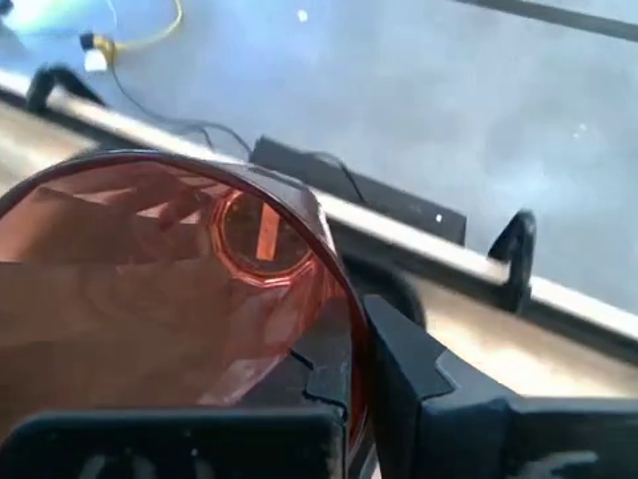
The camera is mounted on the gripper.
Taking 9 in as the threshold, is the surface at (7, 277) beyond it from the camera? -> no
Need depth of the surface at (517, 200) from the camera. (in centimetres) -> 134.8 cm
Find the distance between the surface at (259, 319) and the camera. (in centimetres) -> 14.3 cm
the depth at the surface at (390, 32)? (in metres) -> 1.637 m
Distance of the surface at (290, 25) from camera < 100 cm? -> no
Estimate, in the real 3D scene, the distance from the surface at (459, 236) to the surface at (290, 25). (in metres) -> 1.300 m
